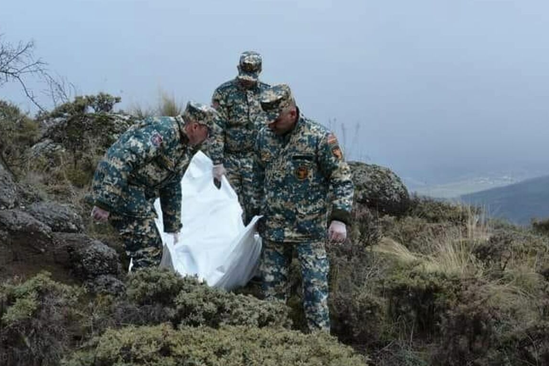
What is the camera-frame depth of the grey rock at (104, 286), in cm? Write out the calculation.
Edges: (85, 282), (124, 286)
True span parallel to the image plane: about 32.7 cm
Span in the image = sqrt((124 - 85)^2 + (286 - 282)^2) = 39 px
Focal length: about 620 px
Depth = focal length * true span / span in the image = 620 * 32.7 / 39 = 519.8 cm
